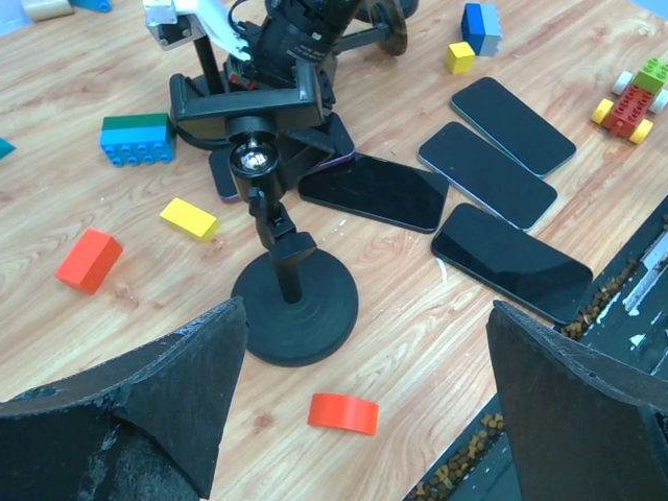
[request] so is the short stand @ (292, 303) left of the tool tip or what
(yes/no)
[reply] Yes
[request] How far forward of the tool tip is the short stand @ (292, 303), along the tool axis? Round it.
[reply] Approx. 13 cm
